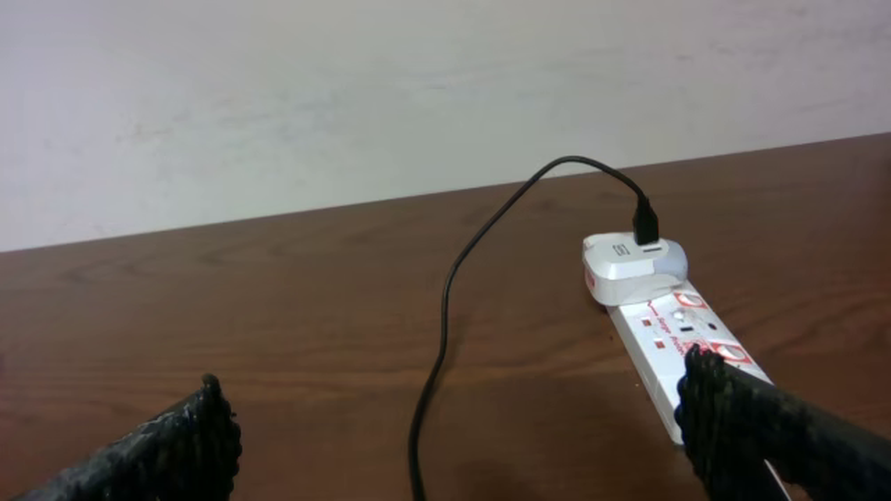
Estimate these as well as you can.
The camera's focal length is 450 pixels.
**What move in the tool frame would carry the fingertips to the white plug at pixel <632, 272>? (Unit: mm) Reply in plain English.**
It's 135 mm to the right, 77 mm down and 214 mm forward in the gripper's frame.

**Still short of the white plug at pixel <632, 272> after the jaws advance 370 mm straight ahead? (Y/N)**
N

